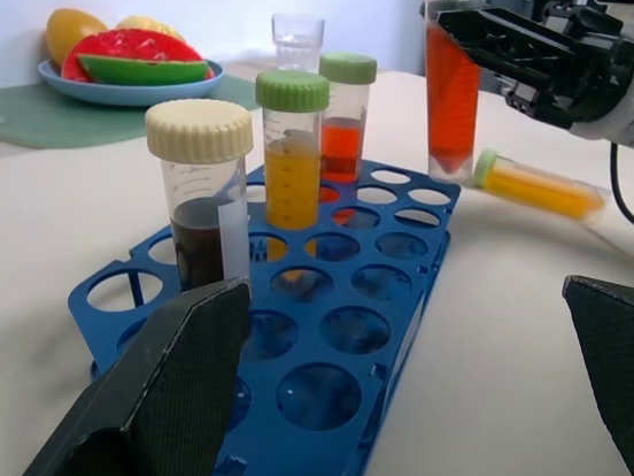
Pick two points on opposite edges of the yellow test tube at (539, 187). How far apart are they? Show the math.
Physical span ≈ 3.3 cm
Edge pixels: (533, 206), (545, 171)
Span in the image = √((545 − 533)² + (206 − 171)²) = 37 px
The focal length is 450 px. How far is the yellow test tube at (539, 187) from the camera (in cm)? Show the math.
Distance from the camera = focal length × physical span ÷ span in the image = 450 × 3.3 ÷ 37 = 40.1 cm
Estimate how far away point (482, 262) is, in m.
0.305
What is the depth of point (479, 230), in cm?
34.3
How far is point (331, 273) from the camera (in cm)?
20.8
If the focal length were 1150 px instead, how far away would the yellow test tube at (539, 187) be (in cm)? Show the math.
Distance from the camera = focal length × physical span ÷ span in the image = 1150 × 3.3 ÷ 37 = 102.6 cm
